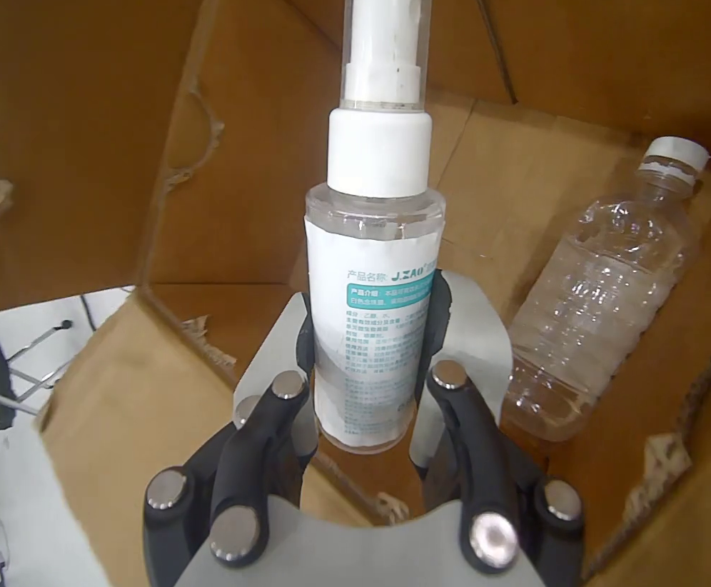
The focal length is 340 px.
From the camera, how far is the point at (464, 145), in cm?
26.7 centimetres.
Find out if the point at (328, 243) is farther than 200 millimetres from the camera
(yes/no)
No.
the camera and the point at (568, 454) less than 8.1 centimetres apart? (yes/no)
No.
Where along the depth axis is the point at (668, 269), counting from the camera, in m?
0.160 metres.
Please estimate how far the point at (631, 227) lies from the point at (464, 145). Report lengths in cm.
14.2 centimetres.
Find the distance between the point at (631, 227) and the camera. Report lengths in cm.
16.8 centimetres.
